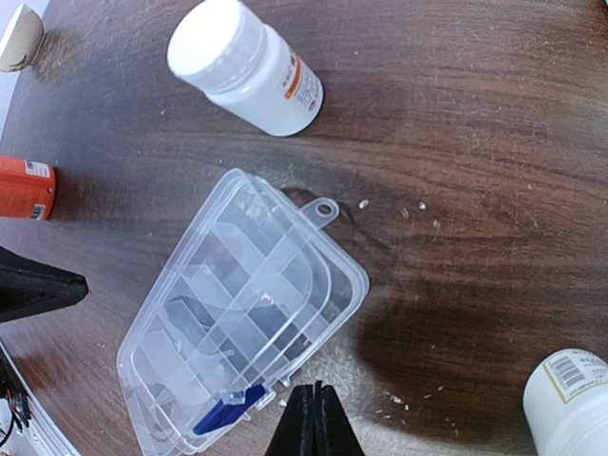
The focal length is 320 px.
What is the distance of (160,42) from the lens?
0.587 ft

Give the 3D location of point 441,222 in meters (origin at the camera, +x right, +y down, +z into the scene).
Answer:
(0.046, -0.001, 0.105)

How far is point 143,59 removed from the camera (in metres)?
0.184

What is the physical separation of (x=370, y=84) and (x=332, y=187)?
4.5 cm

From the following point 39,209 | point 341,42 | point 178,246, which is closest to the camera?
point 341,42

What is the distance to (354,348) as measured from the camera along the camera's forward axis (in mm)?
115

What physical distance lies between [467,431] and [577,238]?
8.0 cm

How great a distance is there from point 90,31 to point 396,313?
372mm

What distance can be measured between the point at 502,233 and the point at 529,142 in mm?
34

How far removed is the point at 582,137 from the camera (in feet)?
0.276

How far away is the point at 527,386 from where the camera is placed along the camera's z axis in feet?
0.277

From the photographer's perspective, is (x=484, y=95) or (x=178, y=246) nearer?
(x=484, y=95)

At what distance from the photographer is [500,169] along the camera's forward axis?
98 mm

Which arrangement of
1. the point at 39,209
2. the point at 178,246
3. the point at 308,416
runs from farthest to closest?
the point at 39,209 → the point at 178,246 → the point at 308,416

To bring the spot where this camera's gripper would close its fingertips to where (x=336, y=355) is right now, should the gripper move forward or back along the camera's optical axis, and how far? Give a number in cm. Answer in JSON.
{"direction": "forward", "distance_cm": 2.5}

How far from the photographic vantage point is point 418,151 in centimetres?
11.0

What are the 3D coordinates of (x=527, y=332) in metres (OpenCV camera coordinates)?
(0.076, 0.037, 0.090)

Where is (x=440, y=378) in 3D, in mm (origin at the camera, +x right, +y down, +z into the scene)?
(47, 55, 101)

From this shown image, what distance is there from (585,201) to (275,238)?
11.5 cm

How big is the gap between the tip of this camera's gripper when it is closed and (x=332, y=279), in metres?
0.040

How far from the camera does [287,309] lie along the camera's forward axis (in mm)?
112

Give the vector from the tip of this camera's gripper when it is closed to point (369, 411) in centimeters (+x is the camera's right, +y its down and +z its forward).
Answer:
(2.2, 1.8, 1.8)

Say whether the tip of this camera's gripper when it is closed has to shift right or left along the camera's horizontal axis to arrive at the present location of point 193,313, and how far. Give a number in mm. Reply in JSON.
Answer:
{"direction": "left", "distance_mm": 53}

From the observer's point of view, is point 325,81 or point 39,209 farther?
point 39,209

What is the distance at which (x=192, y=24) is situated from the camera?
0.082m

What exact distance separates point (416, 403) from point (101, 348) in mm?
204

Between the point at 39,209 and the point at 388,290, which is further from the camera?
the point at 39,209
